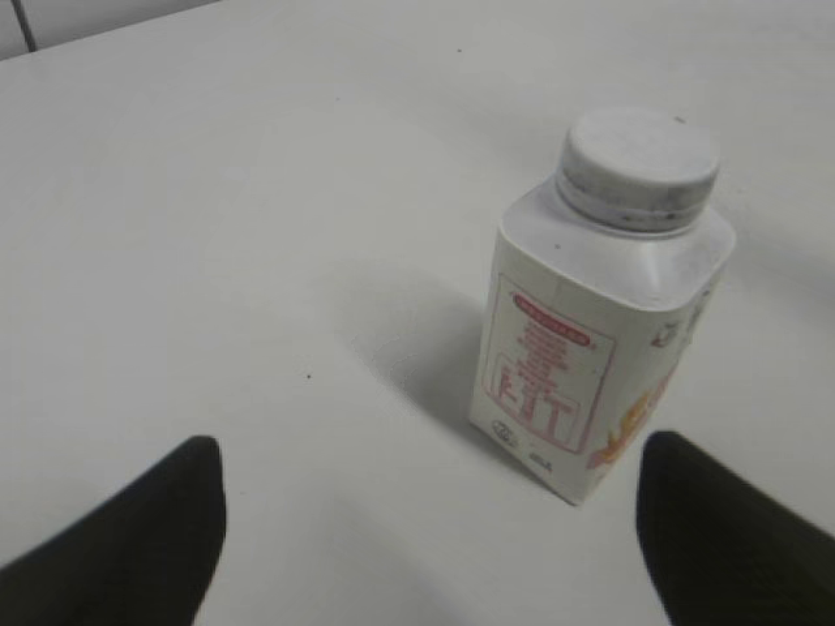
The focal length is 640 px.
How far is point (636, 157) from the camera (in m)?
0.159
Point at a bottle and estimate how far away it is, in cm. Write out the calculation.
Location: (587, 367)
Endpoints: (495, 244), (688, 344)
Apparent size = sqrt((688 - 495)^2 + (344 - 244)^2) = 217 px
Real size: about 6.3 cm
Depth = focal length * real size / apparent size = 640 * 6.3 / 217 = 18.6 cm
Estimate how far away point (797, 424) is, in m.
0.248
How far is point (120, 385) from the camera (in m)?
0.248
